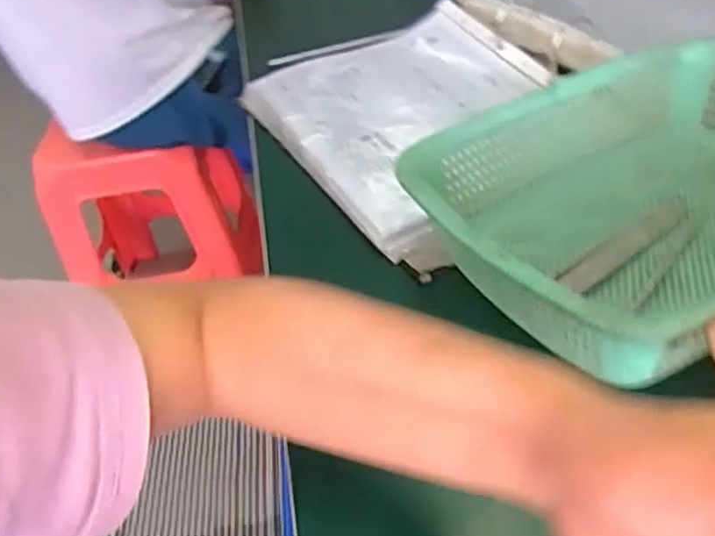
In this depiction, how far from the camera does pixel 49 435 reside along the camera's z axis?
0.790 feet

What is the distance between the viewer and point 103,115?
1082mm

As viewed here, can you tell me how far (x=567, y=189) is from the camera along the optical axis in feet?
1.646

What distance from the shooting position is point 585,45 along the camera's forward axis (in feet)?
1.938

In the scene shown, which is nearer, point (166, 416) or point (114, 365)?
point (114, 365)

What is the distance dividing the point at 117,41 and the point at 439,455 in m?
0.929

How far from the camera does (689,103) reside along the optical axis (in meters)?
0.519

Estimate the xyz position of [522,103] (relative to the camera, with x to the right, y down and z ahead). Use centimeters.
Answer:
(11.4, -11.3, 47.0)

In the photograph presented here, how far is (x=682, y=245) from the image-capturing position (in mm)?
439

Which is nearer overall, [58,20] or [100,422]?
[100,422]

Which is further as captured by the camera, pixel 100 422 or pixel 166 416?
pixel 166 416

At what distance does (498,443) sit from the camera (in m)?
0.215

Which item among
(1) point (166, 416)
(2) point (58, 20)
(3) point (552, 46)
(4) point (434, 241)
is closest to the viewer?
(1) point (166, 416)

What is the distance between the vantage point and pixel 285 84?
2.078ft

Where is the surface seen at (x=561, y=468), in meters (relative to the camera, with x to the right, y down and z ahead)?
(0.057, 0.056, 0.188)

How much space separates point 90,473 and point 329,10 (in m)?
0.793

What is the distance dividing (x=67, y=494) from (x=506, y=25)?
1.858 feet

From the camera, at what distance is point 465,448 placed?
23.3 cm

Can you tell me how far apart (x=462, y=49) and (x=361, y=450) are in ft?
1.563

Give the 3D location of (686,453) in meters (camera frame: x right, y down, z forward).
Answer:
(0.075, 0.042, 0.150)

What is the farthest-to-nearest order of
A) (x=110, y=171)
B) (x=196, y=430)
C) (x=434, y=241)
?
(x=110, y=171), (x=196, y=430), (x=434, y=241)

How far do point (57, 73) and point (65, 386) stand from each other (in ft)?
2.977

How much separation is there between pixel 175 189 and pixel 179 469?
1.745 ft
